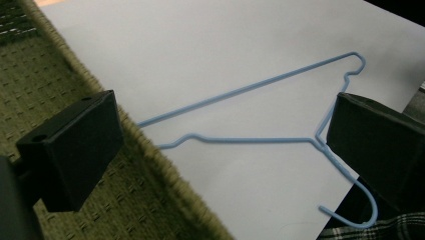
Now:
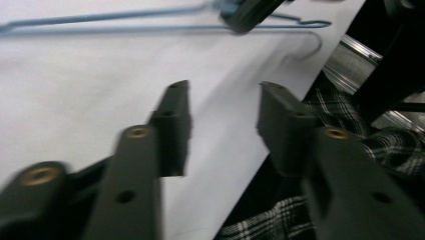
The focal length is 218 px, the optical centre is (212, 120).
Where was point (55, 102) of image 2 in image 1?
[207, 121]
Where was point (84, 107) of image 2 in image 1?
[225, 126]
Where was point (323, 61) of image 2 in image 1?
[403, 104]
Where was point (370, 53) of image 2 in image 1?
out of view
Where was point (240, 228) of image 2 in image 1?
[334, 233]
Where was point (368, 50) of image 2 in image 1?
out of view
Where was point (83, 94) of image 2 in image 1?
[223, 117]
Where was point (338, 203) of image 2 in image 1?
on the gripper
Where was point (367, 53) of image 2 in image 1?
out of view
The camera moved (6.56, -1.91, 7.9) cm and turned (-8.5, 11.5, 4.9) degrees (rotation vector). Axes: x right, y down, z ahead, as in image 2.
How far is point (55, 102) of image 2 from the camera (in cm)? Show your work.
Match in image 1: (207, 121)
Lens distortion: small
With the camera's turn undone = (207, 121) rotated by (8.5, -11.5, -4.9) degrees = (161, 90)
Shift in x = 161 − 55 = 106 px
Pixels from centre = 161 − 212 = -51 px
Depth = (focal length × move right − pixels from centre × move ahead) ÷ shift = (218 × 6.56 − (-51) × 7.9) ÷ 106 = (1430.08 − (-402.9)) ÷ 106 = 1832.98 ÷ 106 = 17.3 cm
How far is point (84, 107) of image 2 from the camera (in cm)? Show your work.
Match in image 1: (225, 126)
Lens distortion: small
With the camera's turn undone = (225, 126) rotated by (8.5, -11.5, -4.9) degrees = (180, 94)
Shift in x = 180 − 84 = 96 px
Pixels from centre = 180 − 212 = -32 px
Depth = (focal length × move right − pixels from centre × move ahead) ÷ shift = (218 × 6.56 − (-32) × 7.9) ÷ 96 = (1430.08 − (-252.8)) ÷ 96 = 1682.88 ÷ 96 = 17.5 cm
